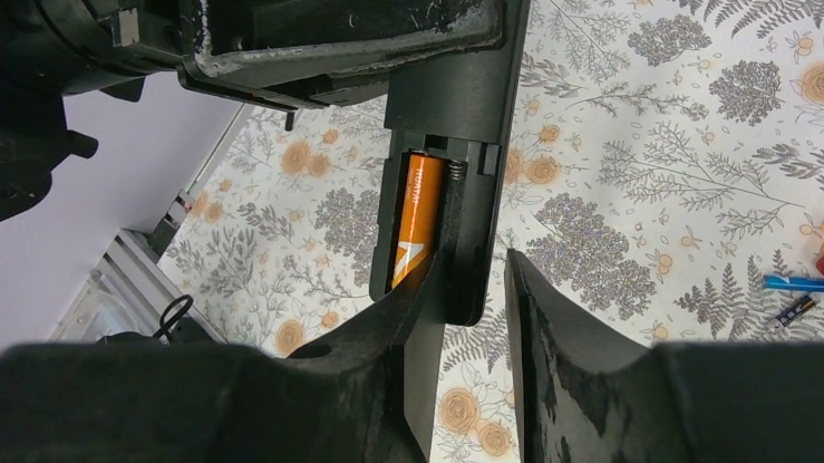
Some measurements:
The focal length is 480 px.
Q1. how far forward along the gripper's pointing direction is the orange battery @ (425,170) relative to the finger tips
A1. 0.014 m

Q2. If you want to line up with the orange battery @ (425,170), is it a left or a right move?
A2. Left

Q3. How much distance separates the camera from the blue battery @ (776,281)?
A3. 0.367 m

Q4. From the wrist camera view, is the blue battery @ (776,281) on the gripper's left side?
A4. No

